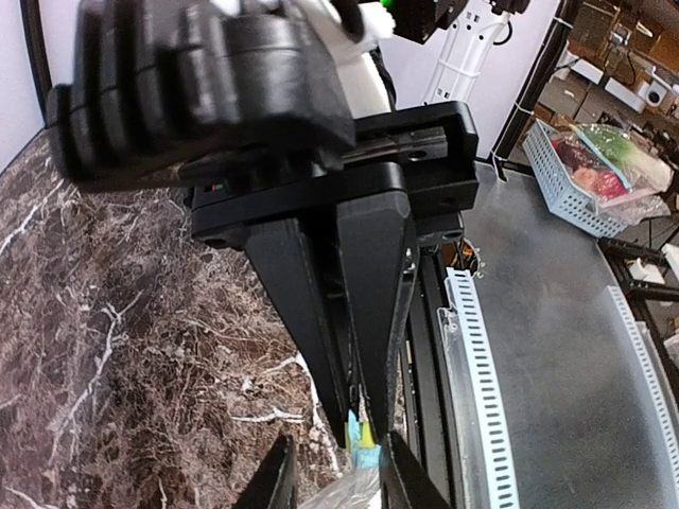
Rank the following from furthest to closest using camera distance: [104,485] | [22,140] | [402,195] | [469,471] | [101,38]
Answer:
1. [22,140]
2. [469,471]
3. [104,485]
4. [402,195]
5. [101,38]

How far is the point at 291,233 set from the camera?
10.5 cm

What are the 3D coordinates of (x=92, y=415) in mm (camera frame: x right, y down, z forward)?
(-240, 160, 289)

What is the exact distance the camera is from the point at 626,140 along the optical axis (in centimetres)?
57.1

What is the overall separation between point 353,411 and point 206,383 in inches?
11.03

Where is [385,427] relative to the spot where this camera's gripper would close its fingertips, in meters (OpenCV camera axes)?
(0.015, 0.000, 0.014)

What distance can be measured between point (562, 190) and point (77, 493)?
86.0cm

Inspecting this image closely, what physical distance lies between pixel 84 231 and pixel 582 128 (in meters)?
0.97

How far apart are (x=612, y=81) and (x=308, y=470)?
2.685 ft

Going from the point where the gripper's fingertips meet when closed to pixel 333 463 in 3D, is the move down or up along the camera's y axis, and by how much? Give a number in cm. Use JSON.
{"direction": "down", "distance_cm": 14.6}

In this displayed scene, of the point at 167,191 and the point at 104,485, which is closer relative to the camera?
the point at 104,485

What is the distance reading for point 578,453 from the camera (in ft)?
1.12

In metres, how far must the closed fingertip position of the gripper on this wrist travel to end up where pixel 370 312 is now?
0.04

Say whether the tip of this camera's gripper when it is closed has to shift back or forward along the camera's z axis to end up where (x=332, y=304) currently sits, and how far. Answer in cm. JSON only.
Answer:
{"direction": "forward", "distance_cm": 2.6}

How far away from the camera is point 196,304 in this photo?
0.40 m

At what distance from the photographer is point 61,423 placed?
27.2cm

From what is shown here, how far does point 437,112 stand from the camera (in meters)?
0.10

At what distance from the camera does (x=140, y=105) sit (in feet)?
0.10

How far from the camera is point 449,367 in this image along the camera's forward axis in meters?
0.40

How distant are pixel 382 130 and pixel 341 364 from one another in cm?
7.4

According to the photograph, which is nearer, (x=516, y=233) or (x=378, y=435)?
(x=378, y=435)

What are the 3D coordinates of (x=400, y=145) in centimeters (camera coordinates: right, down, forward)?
(2.1, -3.3, 10.6)

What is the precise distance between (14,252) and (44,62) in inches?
17.94

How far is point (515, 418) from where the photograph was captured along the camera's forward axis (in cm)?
36.7

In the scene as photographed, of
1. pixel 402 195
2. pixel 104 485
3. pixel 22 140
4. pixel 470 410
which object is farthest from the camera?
pixel 22 140

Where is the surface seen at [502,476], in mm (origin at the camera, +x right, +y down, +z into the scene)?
(188, 242, 318)

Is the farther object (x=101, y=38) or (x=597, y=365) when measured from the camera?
(x=597, y=365)
